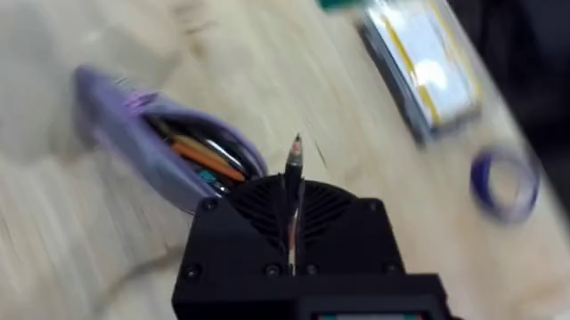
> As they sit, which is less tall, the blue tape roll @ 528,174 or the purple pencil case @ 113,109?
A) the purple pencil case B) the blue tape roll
B)
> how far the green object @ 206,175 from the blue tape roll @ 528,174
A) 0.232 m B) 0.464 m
B)
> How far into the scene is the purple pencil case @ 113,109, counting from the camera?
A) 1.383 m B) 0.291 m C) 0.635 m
B)
